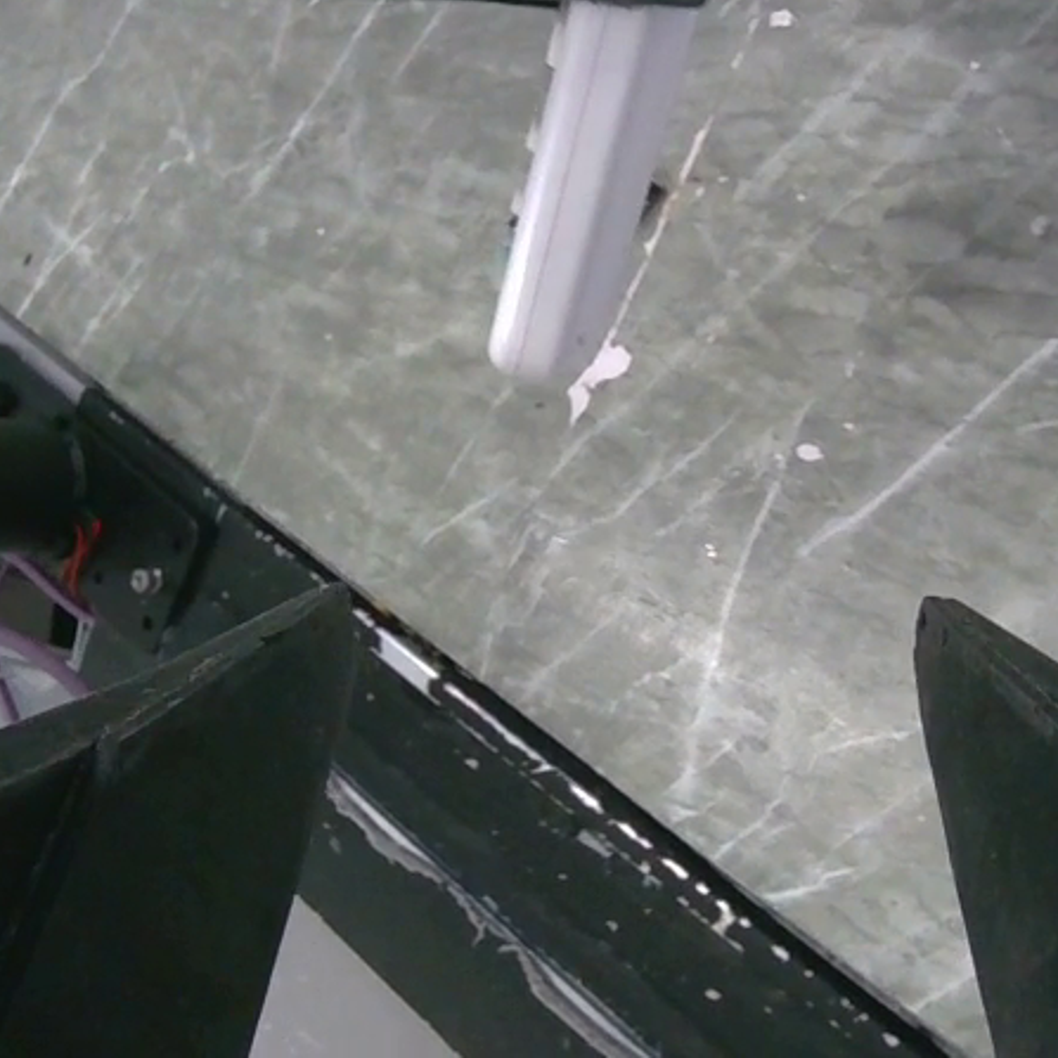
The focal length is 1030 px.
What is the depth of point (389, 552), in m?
0.405
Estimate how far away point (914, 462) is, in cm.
31.0
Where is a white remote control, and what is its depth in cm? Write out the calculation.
Location: (618, 46)
Edges: (540, 382), (628, 9)
Span in pixels = sqrt((628 - 540)^2 + (382 - 9)^2) = 383 px
Physical span ≈ 6.5 cm
Distance from the camera = focal length * physical span / span in pixels = 1030 * 6.5 / 383 = 17.5 cm
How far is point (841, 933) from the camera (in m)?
0.318
